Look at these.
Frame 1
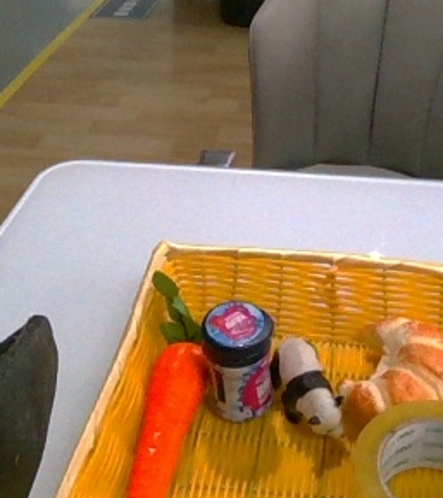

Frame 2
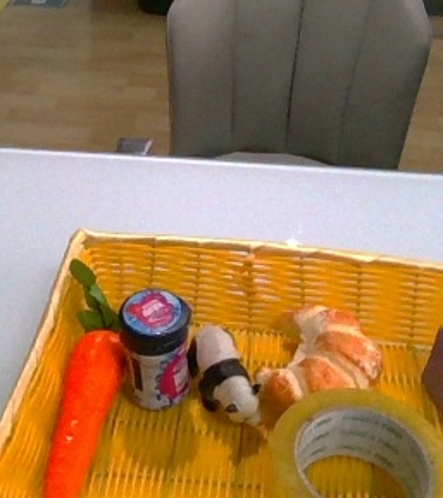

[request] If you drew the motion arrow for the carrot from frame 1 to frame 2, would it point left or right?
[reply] left
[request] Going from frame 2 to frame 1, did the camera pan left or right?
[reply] left
